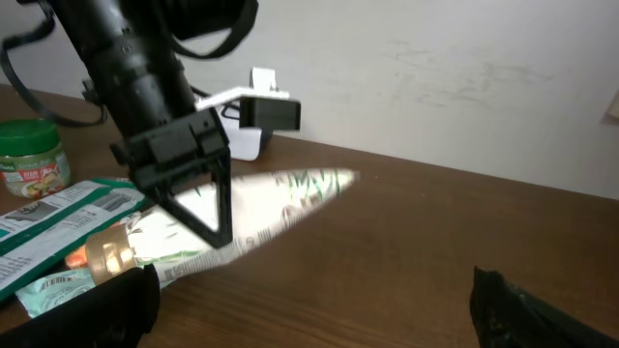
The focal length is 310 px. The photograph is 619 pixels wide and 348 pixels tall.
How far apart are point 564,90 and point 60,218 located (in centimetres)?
72.7

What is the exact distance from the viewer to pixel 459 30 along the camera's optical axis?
505mm

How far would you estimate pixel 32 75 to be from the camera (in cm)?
75.4

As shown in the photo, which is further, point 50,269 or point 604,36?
point 604,36

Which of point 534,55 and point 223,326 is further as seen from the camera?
point 534,55

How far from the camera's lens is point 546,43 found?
0.484 m

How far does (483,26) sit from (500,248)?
0.345m

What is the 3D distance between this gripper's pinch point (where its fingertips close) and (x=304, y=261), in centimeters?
26.1

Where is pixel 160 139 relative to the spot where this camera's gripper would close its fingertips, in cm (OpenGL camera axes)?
(-8.9, 5.5, -9.6)

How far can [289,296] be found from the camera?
30.3cm

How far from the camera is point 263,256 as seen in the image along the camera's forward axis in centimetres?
34.8

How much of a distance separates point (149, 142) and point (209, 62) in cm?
49.9

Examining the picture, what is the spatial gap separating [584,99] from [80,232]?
2.376 feet

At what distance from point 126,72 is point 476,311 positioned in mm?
218

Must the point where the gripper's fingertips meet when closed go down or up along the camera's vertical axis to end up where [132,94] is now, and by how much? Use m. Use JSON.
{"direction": "up", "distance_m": 0.085}

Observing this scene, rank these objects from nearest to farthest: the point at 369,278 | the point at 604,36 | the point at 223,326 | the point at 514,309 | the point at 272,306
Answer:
the point at 514,309 < the point at 223,326 < the point at 272,306 < the point at 369,278 < the point at 604,36

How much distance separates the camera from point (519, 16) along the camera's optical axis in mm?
477

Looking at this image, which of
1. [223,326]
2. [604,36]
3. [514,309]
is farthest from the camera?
[604,36]

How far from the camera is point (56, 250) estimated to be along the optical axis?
28.4cm

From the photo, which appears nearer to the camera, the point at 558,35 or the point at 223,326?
the point at 223,326

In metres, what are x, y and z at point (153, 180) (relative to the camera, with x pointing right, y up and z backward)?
(-0.099, -0.005, -0.202)

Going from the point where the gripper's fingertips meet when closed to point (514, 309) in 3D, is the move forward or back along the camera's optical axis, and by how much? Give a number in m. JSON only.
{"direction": "back", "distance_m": 0.021}

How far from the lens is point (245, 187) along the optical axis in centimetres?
25.8

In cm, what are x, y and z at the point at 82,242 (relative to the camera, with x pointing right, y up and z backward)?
(-21.6, -6.7, -30.0)

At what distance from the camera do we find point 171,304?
28.2 centimetres

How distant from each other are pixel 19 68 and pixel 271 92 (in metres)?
0.861

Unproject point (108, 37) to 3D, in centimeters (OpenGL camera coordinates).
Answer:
(-12.0, 8.3, -18.9)
